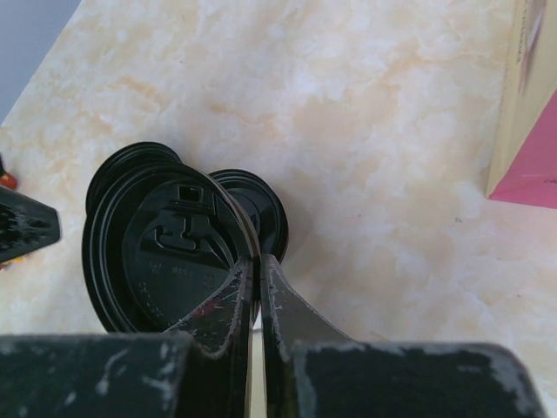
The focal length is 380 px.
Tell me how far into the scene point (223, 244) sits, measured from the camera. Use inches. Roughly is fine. 6 inches
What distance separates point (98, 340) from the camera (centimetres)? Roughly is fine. 3 centimetres
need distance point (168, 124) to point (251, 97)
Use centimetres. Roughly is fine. 8 centimetres
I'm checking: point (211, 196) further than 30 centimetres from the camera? No
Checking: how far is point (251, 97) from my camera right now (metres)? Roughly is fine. 0.32 metres
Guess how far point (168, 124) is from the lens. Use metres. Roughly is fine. 0.34 metres
